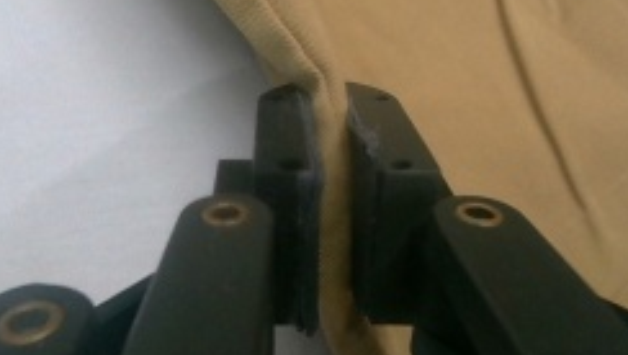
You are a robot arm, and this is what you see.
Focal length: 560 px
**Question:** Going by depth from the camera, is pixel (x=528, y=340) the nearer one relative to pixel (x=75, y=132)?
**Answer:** Yes

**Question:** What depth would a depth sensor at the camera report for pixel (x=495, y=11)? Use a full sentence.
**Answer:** The camera's distance to pixel (x=495, y=11) comes out to 13.7cm.

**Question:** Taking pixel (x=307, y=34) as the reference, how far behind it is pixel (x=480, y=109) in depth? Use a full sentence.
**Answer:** In this image, pixel (x=480, y=109) is behind pixel (x=307, y=34) by roughly 2.1cm.

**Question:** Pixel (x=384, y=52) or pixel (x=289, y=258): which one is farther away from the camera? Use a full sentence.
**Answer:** Between pixel (x=384, y=52) and pixel (x=289, y=258), the more distant from the lens is pixel (x=384, y=52).

